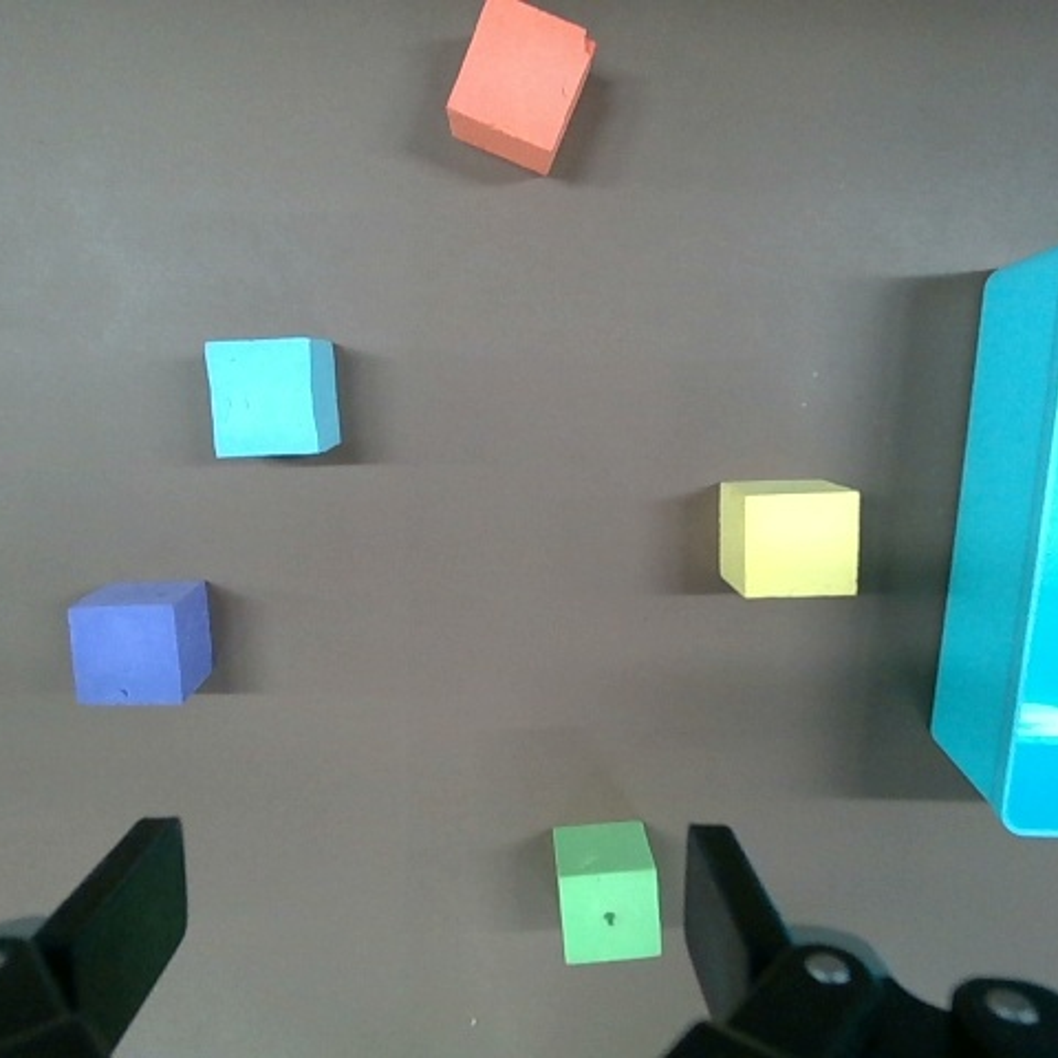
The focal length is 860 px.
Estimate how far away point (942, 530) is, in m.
0.531
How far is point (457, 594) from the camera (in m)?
0.541
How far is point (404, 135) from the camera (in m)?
0.492
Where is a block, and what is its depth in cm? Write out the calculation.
Position in the image: (525, 67)
Opposite edges: (464, 61), (575, 105)
Span in pixels = √((575 - 464)² + (105 - 61)²) = 119 px
True span ≈ 6.0 cm
Depth = focal length × true span / span in pixels = 860 × 6.0 / 119 = 43.4 cm
